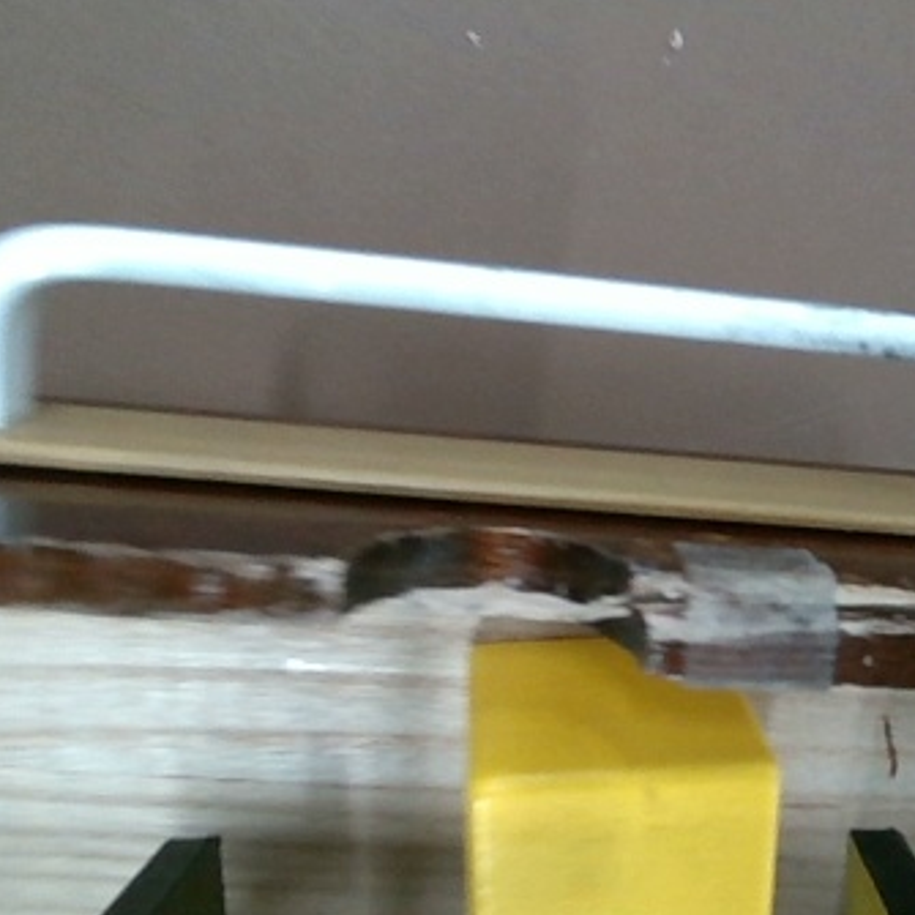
(1) Ignoring the half of the frame that the block at (618, 834) is in, which half remains to look at, left or right?
Options: left | right
Solution: left
(2) If the block at (618, 834) tows the handle at (468, 296) behind it, which way is the pair heading in the image, left or right?
Options: right | left
Solution: right
(3) With image rows numbered from the top starting at zero, is the row number of the handle at (468, 296) larger than that of the block at (618, 834)?
Options: yes | no
Solution: no
